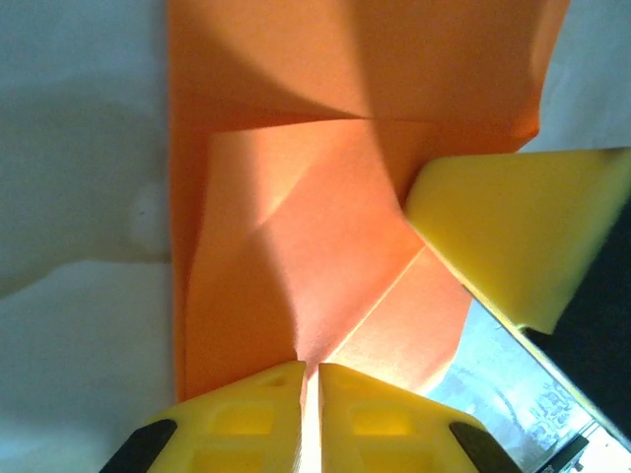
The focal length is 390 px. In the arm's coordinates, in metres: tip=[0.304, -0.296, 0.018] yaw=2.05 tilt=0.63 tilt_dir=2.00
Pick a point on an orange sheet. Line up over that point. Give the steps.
Orange sheet: pixel (312, 107)
Going straight down, the gripper lands at: (303, 371)
Error right in the image ≈ 0.001 m
Error up in the image ≈ 0.063 m
Image right, in the arm's axes = (cos(yaw), sin(yaw)) = (cos(2.05), sin(2.05)) = (-0.461, 0.887)
Image up, in the arm's axes = (-sin(yaw), cos(yaw)) = (-0.887, -0.461)
Move = error right × image right + error up × image up = 0.001 × (-0.461, 0.887) + 0.063 × (-0.887, -0.461) = (-0.056, -0.028) m
Target = tip + move = (0.304, -0.296) + (-0.056, -0.028) = (0.248, -0.324) m
Distance to move = √((-0.056)² + (-0.028)²) = 0.063 m
Lined up already (within 0.02 m)? 0.063 ≥ 0.02, so no
